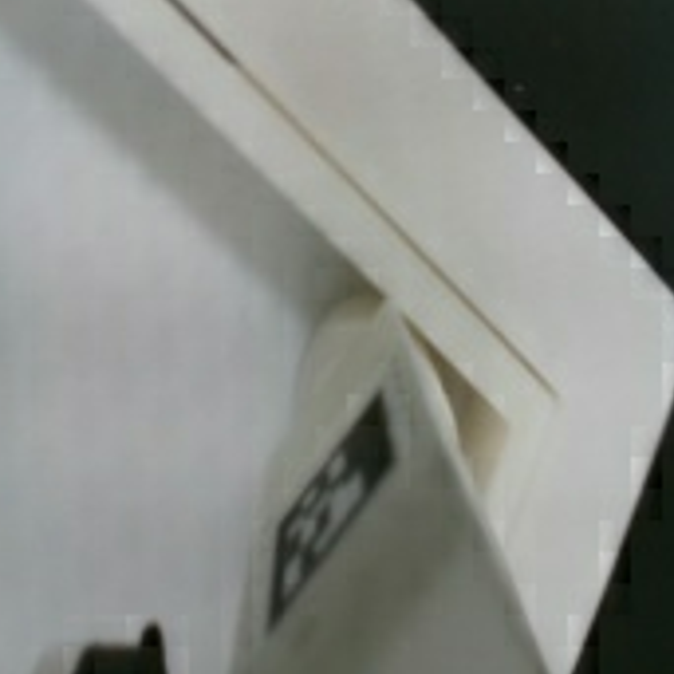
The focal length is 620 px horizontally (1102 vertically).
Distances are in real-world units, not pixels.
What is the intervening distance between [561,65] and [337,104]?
0.191 feet

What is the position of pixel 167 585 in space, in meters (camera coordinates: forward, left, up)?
(0.147, 0.039, -0.032)

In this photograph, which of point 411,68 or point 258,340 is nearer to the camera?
point 411,68

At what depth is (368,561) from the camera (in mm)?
66

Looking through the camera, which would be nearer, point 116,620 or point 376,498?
point 376,498

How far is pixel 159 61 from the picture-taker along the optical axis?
108 millimetres

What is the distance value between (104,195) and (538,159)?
0.089 meters

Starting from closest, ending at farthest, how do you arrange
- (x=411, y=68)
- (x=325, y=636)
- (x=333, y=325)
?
(x=325, y=636) < (x=411, y=68) < (x=333, y=325)

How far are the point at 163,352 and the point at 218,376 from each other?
0.012 meters

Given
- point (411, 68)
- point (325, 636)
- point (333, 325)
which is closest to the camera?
point (325, 636)

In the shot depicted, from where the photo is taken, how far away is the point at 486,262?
0.372 ft

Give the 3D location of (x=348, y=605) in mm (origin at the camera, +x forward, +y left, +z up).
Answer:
(64, -1, -15)

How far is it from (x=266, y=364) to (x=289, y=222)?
0.062 ft

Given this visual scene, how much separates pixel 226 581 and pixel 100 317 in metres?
0.043

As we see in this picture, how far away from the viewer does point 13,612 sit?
0.482 feet

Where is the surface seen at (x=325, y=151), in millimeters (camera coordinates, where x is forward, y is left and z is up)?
(111, 2, 18)

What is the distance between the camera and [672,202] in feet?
0.462

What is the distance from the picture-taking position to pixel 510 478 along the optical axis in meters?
0.118

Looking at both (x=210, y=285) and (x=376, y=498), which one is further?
(x=210, y=285)

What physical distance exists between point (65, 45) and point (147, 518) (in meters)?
0.059

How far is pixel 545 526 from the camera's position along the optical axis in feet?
0.393

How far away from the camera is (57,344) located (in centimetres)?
14.0

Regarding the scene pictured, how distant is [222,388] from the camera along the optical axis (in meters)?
0.142
